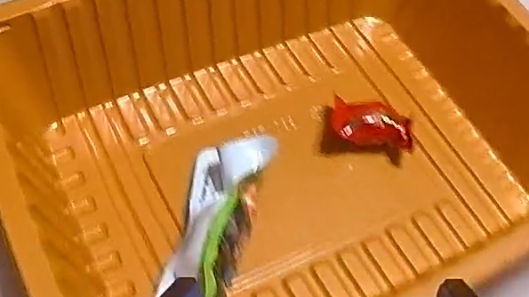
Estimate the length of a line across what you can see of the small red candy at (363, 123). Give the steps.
Physical span ≈ 4.3 cm
Opposite edges: (329, 119), (411, 130)
Span in pixels = √((411 − 329)² + (130 − 119)²) = 83 px
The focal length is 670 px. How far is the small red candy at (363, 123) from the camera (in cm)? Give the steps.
Depth = focal length × physical span ÷ span in pixels = 670 × 4.3 ÷ 83 = 34.7 cm
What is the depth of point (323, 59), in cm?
38.7
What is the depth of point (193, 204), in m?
0.301
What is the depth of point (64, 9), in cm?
29.9
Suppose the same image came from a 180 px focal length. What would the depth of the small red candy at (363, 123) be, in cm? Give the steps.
Depth = focal length × physical span ÷ span in pixels = 180 × 4.3 ÷ 83 = 9.3 cm
